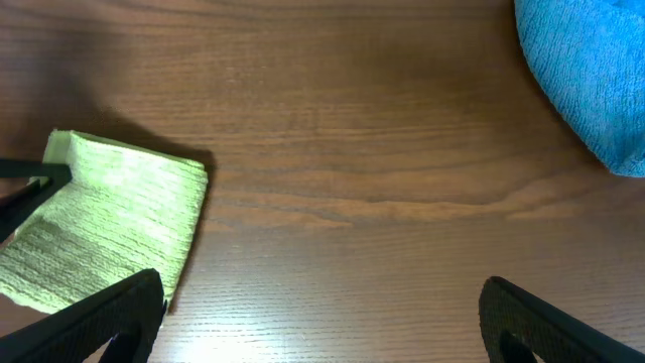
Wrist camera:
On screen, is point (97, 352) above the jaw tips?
no

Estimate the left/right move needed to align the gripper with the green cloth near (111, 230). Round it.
18 centimeters left

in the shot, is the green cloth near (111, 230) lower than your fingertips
no

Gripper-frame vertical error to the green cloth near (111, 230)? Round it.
8 centimeters down

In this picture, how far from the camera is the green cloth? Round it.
approx. 27 centimeters

